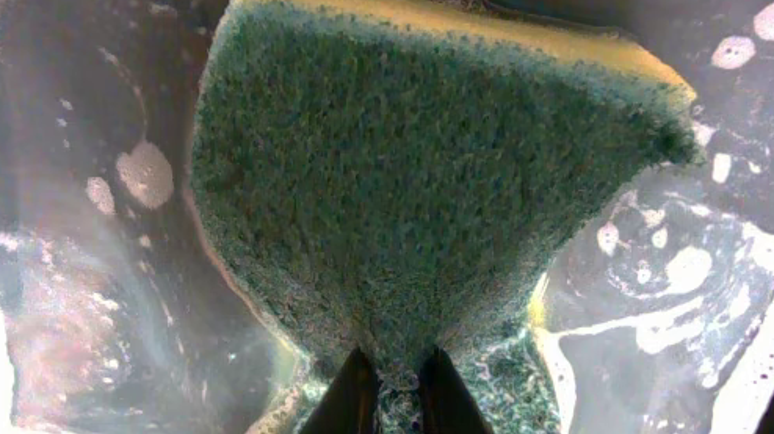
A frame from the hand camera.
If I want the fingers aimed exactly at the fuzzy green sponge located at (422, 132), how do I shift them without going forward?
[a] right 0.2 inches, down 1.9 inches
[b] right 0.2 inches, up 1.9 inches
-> [b]
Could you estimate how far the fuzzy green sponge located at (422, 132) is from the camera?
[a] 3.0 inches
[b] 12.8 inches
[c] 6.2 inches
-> [a]
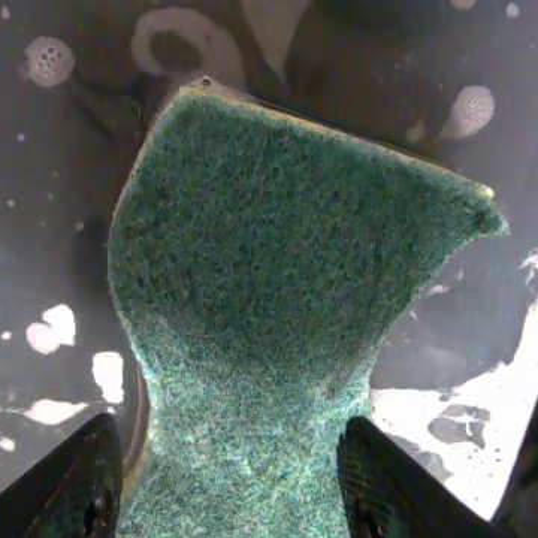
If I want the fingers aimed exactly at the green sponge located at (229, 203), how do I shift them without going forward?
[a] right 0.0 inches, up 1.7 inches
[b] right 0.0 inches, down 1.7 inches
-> [a]
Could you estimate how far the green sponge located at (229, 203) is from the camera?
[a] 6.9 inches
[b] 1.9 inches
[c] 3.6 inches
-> [c]
